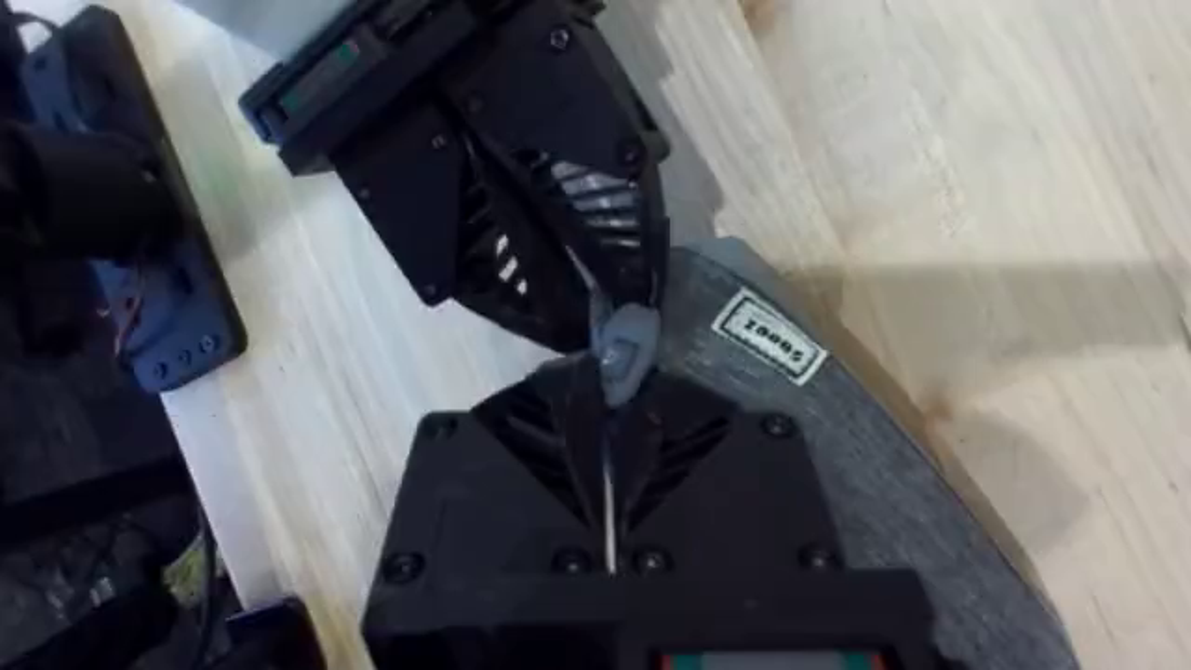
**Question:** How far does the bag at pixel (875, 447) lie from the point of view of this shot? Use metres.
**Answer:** About 0.217 metres

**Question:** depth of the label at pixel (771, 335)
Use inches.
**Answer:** About 9.0 inches

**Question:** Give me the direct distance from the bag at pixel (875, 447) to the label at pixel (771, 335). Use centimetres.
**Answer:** About 4.8 centimetres

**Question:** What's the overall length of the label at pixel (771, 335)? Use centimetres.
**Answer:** About 3.8 centimetres

